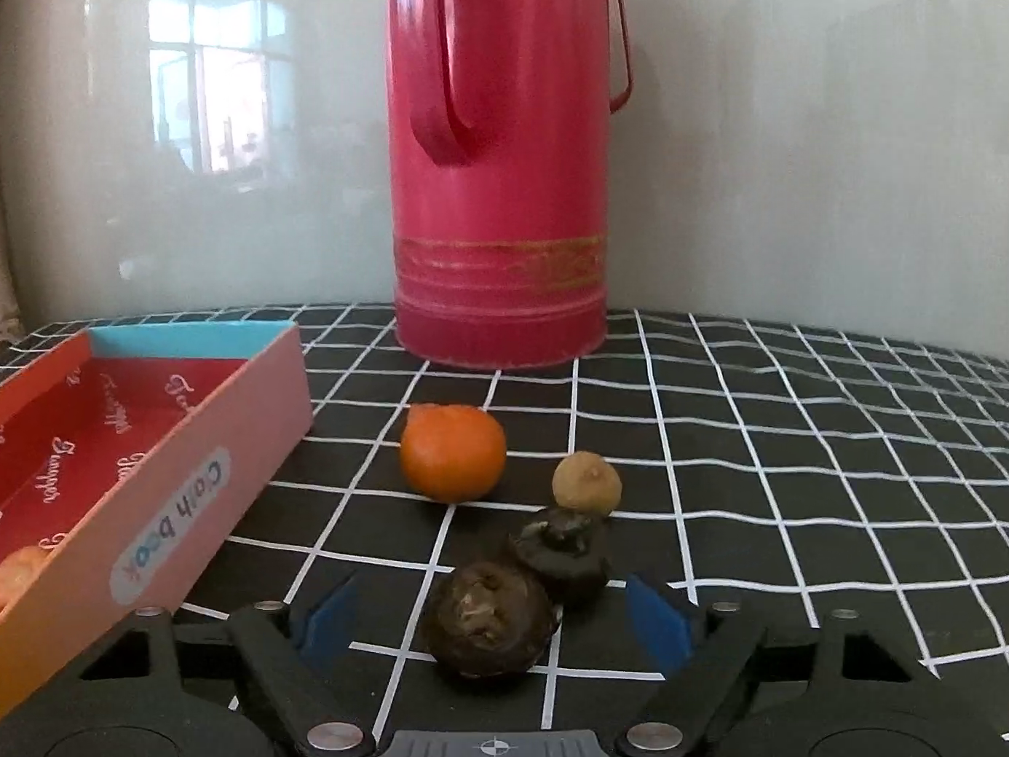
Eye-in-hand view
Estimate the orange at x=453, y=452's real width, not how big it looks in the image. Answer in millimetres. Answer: Maybe 42 mm.
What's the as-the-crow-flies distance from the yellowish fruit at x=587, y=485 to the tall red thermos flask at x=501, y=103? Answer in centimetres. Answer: Estimated: 20.7 cm.
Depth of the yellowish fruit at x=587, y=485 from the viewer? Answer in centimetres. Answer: Somewhere near 20.4 cm.
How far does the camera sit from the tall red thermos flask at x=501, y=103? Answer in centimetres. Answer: About 25.2 cm from the camera.
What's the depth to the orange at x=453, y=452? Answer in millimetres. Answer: Estimated at 207 mm.
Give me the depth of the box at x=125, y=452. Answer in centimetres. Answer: It's roughly 25.5 cm from the lens.
